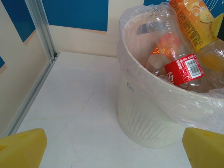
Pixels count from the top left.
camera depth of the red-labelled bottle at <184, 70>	24.8 cm
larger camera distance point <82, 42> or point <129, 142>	point <82, 42>
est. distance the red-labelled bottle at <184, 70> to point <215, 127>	10.5 cm
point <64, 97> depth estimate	50.7 cm
